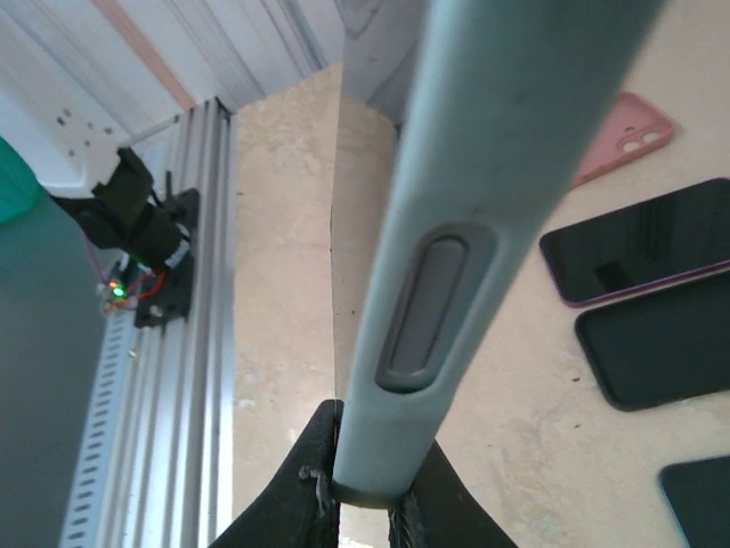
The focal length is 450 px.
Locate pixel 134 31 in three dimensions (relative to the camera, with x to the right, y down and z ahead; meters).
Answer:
(-0.330, -0.346, 0.643)

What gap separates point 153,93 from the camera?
0.720 meters

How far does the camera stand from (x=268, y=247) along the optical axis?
500 mm

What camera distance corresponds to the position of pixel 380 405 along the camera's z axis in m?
0.063

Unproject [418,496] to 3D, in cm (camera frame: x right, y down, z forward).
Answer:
(0.8, 3.3, 6.6)

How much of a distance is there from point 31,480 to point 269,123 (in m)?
0.501

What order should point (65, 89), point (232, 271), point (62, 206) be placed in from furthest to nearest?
point (232, 271) → point (62, 206) → point (65, 89)

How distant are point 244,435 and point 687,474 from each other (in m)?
0.318

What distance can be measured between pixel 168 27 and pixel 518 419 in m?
0.686

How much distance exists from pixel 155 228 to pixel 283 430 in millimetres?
277

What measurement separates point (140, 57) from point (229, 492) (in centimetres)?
63.3

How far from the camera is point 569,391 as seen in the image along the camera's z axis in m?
0.310

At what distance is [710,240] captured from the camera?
320mm

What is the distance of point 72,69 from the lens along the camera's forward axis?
0.671 m

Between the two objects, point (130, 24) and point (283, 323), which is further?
point (130, 24)

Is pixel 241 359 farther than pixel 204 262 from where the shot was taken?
No

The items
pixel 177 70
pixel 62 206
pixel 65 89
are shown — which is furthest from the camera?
pixel 177 70

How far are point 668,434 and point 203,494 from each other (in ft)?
1.141

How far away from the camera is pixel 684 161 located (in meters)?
0.368

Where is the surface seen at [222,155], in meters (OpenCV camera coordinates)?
(-0.202, -0.167, 0.649)

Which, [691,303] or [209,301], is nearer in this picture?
[691,303]

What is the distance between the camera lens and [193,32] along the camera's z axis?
65.6cm

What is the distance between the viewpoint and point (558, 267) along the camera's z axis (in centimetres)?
35.5
